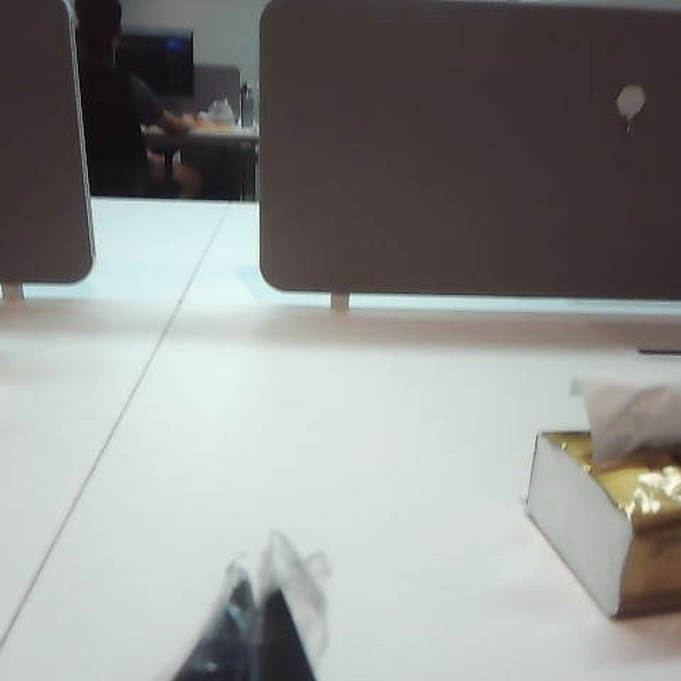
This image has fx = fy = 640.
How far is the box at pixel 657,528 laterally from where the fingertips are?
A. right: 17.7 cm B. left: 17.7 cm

A

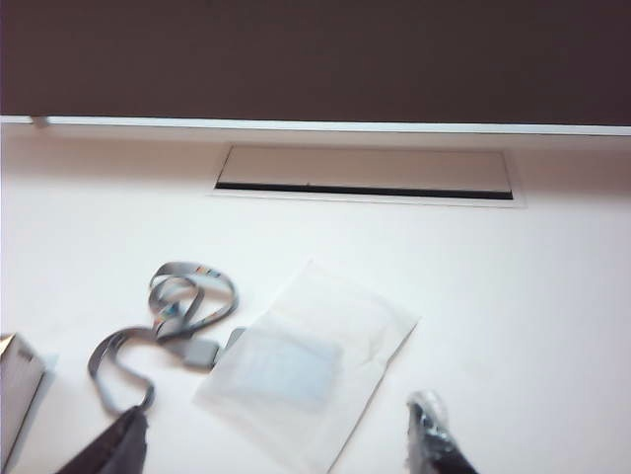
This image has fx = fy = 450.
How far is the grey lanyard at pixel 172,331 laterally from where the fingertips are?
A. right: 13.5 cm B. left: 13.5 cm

B

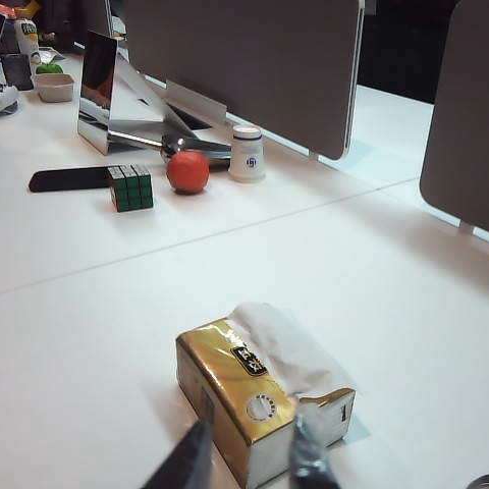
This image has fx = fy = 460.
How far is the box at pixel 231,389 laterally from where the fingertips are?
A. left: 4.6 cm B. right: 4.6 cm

A

